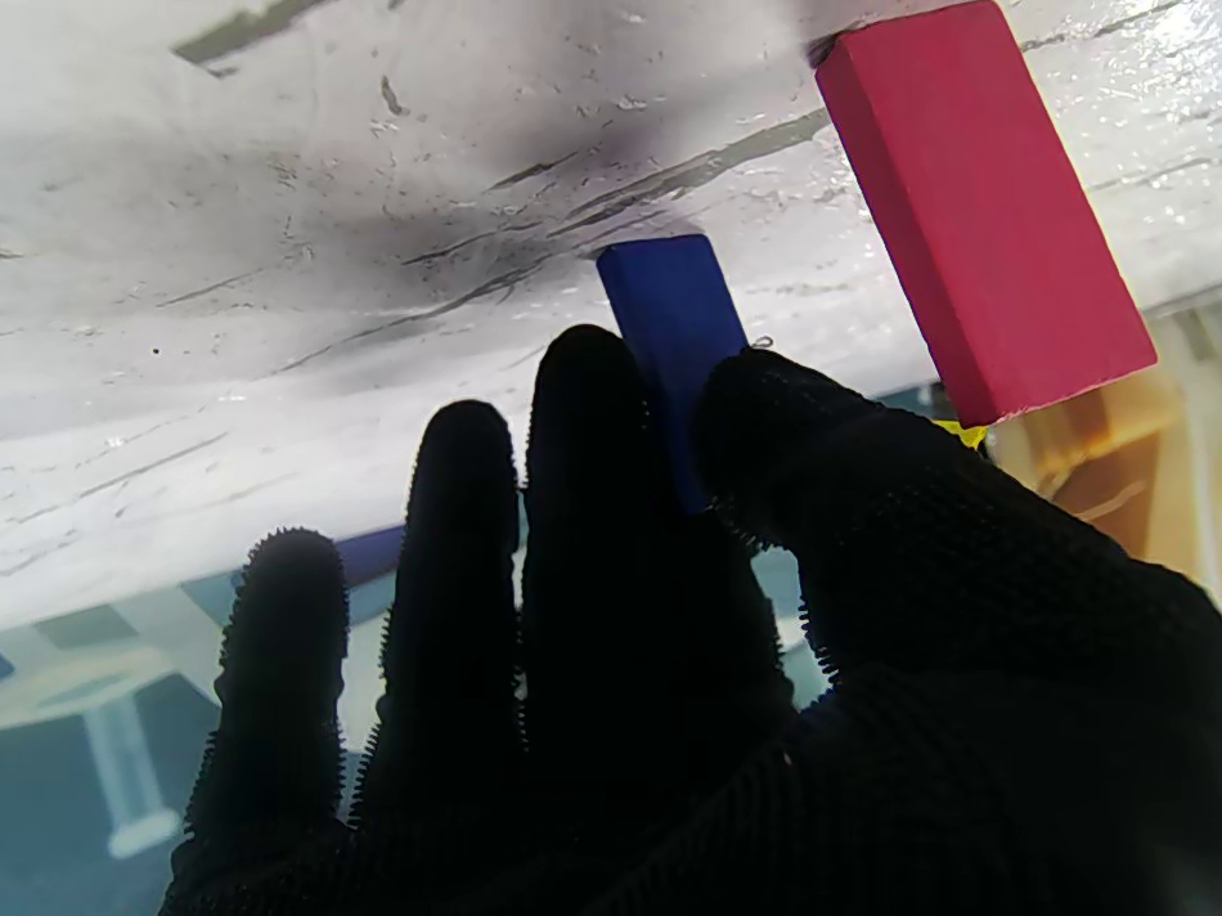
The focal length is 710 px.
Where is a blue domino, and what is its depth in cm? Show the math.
Position in the image: (668, 301)
Opposite edges: (647, 380), (748, 343)
Span in the image = sqrt((748 - 647)^2 + (380 - 343)^2) = 108 px
True span: about 1.7 cm
Distance from the camera = focal length * true span / span in the image = 710 * 1.7 / 108 = 11.2 cm
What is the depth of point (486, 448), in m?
0.119
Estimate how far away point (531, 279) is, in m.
0.108
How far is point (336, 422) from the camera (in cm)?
15.5
